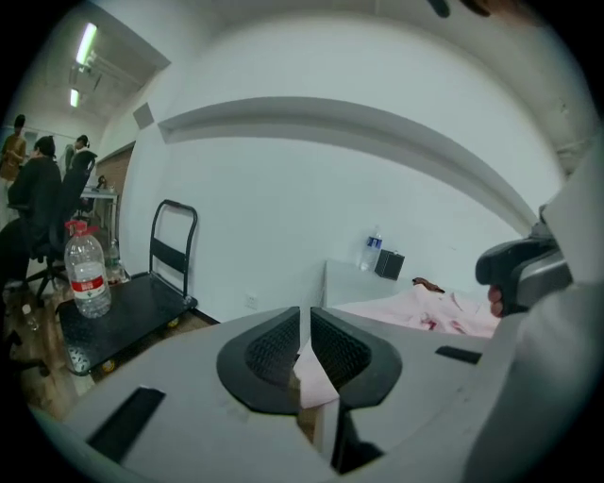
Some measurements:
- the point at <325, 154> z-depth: 64.0cm
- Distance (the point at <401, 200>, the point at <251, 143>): 85.8cm
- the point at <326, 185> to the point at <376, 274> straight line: 47.6cm
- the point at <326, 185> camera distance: 65.4cm
